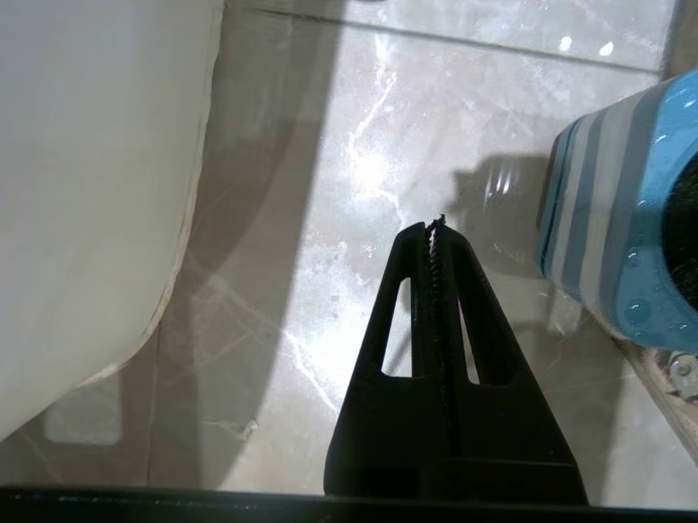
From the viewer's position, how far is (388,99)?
0.343m

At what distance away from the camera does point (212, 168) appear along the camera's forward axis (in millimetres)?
371

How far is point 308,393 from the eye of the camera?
375 mm

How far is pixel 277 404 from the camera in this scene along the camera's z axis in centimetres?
38.1

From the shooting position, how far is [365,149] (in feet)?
1.144

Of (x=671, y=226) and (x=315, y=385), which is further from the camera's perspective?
(x=315, y=385)

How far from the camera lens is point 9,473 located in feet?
1.435

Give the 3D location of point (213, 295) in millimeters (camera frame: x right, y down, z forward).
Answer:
(-107, 27, 380)

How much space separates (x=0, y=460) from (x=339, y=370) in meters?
0.324

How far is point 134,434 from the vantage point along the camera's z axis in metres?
0.410

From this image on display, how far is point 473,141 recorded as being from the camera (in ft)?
1.097

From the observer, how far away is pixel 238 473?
1.314 ft

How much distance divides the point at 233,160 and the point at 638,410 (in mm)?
362

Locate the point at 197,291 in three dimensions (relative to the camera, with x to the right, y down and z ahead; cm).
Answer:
(-12.0, 2.4, 38.2)

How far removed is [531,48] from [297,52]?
17.0cm

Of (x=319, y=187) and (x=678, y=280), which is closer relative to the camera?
(x=678, y=280)

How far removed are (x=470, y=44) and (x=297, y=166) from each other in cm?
15.4

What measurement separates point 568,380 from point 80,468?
42.2 cm

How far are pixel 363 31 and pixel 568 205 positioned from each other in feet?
0.646

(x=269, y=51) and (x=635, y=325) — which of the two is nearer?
(x=635, y=325)

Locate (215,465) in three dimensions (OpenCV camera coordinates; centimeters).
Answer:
(-11.2, 17.3, 40.3)
